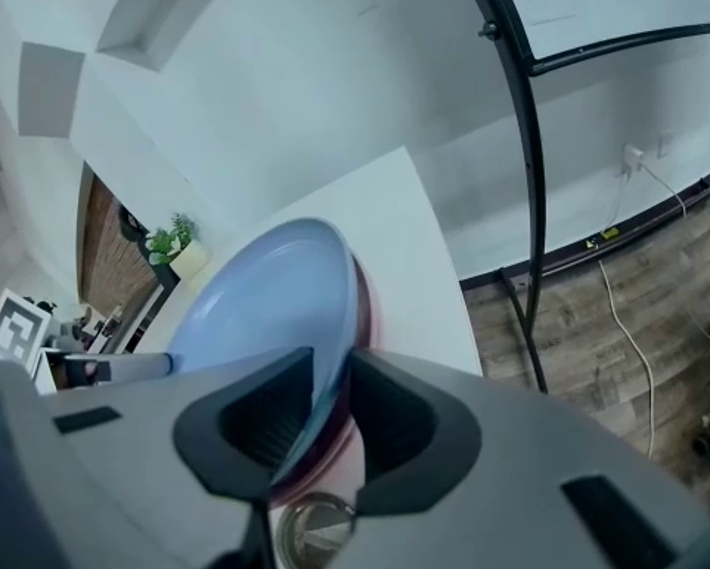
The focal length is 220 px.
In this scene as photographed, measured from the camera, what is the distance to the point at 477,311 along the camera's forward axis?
0.89 metres

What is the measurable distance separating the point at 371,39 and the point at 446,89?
0.22 m

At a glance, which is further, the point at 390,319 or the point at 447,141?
the point at 447,141

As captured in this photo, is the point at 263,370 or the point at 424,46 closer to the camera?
the point at 263,370

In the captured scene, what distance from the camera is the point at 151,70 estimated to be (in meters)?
0.32

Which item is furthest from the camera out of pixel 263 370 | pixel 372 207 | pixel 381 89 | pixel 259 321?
pixel 381 89

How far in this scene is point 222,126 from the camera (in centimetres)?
49.6

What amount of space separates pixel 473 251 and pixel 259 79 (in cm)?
89.5

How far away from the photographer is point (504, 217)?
667 millimetres

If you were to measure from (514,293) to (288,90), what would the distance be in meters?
1.03

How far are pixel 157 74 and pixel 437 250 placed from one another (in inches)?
35.65

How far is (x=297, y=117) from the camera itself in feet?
1.58

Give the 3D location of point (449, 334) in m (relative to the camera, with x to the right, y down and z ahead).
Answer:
(0.065, 0.036, 0.153)

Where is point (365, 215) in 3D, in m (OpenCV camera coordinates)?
(0.015, -0.096, 0.302)

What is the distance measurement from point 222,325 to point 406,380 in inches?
8.04

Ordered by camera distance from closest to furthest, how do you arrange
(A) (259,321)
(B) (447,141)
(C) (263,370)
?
(C) (263,370) → (A) (259,321) → (B) (447,141)

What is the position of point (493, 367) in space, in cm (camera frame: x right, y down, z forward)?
(49.4, 30.7, 74.7)

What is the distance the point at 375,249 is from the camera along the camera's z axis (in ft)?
0.81

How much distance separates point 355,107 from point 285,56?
0.22 metres

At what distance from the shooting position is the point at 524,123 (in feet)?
0.73

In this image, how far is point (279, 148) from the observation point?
55.4 centimetres

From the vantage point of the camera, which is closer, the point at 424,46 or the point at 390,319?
the point at 390,319

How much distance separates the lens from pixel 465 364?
0.14 m
